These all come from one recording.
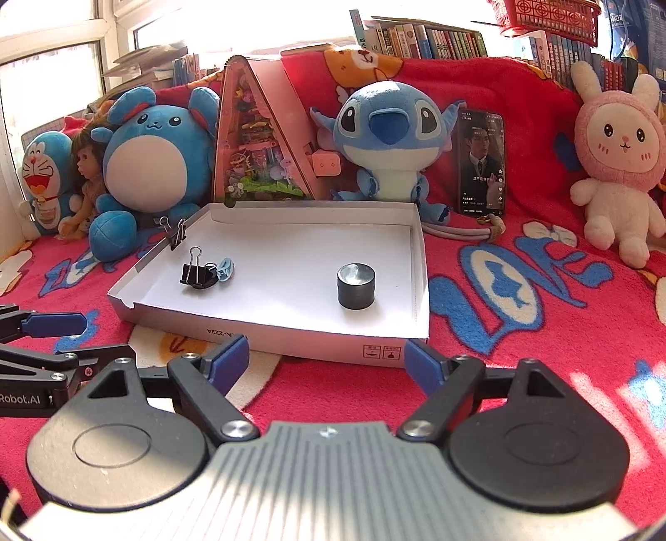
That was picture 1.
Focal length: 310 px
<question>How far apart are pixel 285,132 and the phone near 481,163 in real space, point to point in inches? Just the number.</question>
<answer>11.3</answer>
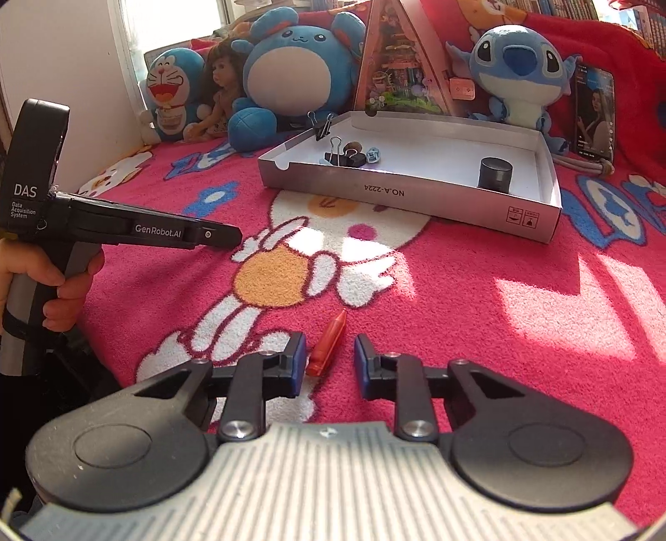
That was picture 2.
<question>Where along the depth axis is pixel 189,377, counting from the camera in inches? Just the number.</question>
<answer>3.0</answer>
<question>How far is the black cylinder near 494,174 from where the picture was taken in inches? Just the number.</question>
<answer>10.1</answer>
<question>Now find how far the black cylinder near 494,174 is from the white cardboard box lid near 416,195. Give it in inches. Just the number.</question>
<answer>3.5</answer>
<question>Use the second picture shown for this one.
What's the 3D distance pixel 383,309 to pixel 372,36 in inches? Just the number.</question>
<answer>16.5</answer>
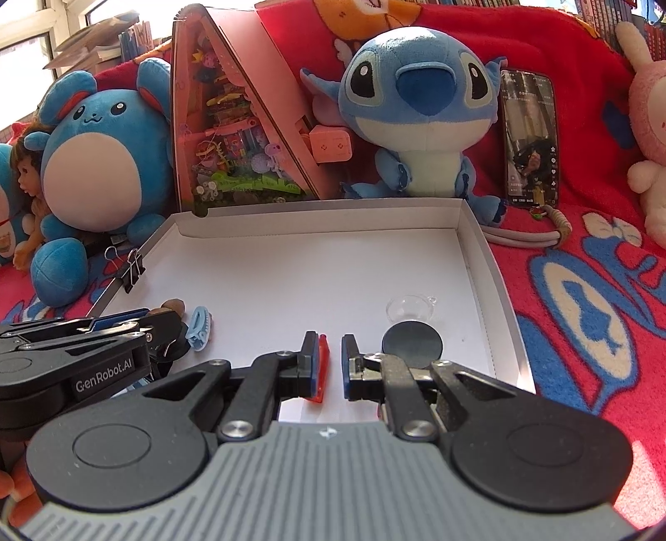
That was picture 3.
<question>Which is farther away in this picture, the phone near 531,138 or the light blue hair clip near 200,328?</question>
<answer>phone</answer>
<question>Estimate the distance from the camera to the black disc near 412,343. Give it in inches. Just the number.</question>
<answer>6.2</answer>
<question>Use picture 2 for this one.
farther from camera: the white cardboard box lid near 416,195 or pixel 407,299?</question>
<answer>white cardboard box lid near 416,195</answer>
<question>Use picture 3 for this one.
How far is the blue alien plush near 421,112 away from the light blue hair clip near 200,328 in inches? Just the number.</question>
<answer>9.1</answer>
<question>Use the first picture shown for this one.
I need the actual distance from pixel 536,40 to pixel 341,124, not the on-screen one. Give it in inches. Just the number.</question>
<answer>14.6</answer>
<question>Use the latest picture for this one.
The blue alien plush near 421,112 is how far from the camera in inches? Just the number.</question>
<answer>8.5</answer>
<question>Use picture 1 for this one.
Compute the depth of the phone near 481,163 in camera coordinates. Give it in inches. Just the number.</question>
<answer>15.9</answer>
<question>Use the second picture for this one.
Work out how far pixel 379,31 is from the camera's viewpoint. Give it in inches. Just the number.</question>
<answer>14.4</answer>
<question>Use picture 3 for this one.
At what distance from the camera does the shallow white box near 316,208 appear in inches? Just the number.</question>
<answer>11.1</answer>
